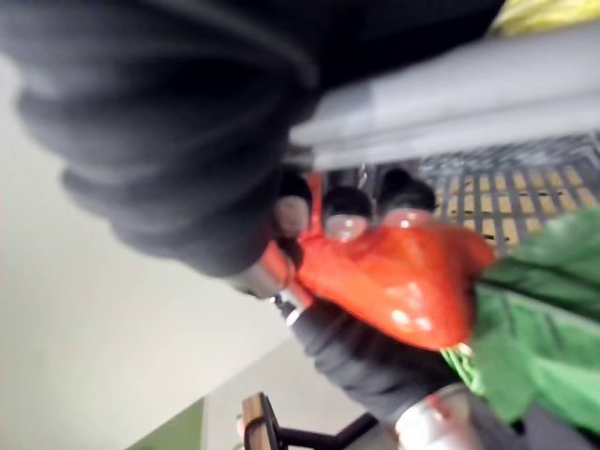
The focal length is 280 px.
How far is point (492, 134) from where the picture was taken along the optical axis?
0.061 m

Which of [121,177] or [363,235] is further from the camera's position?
[363,235]

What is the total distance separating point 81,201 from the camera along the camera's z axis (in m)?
0.063

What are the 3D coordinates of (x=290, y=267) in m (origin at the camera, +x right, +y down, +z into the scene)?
(-0.001, 0.012, 0.105)

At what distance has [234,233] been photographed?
72 mm

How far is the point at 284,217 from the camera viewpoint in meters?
0.094

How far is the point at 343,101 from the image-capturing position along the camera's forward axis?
64 mm

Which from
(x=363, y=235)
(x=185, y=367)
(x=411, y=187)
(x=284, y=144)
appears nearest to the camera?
(x=284, y=144)

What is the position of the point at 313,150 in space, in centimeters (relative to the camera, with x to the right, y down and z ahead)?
(0.6, -2.3, 7.7)

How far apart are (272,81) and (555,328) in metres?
0.152

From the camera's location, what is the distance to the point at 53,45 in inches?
1.53

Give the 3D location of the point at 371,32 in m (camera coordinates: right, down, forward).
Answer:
(0.016, -0.042, 0.058)

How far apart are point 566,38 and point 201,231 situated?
0.076m

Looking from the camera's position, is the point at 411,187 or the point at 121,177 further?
the point at 411,187

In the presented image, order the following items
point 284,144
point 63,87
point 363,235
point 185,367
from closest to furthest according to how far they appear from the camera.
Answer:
point 63,87 → point 284,144 → point 363,235 → point 185,367

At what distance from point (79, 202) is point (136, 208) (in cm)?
1.6

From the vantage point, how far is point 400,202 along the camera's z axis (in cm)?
10.2

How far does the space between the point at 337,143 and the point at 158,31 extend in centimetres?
4.5

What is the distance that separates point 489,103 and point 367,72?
25 millimetres

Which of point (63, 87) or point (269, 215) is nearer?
point (63, 87)

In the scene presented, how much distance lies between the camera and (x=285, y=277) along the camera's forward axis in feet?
0.338

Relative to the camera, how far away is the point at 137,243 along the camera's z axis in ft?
0.231

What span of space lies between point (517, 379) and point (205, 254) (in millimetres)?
157
